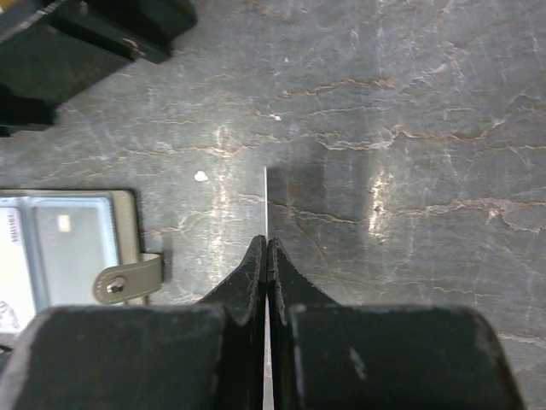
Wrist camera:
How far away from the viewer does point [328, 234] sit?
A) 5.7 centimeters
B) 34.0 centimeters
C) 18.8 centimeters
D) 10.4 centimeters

C)

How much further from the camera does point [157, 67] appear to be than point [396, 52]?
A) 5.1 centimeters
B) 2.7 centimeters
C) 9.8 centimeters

B)

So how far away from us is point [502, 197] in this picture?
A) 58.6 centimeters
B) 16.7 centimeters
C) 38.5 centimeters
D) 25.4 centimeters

B)

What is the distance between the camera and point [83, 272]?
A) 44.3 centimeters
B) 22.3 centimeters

B)

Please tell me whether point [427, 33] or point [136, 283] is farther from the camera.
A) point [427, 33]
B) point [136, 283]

B)

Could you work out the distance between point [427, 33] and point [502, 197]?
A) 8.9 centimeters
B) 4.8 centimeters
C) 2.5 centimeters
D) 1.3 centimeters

A)

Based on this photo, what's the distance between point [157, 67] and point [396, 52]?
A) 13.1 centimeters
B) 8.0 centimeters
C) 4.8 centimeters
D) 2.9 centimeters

A)

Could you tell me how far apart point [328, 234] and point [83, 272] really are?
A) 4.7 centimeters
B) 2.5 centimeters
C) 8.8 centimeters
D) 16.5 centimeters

D)

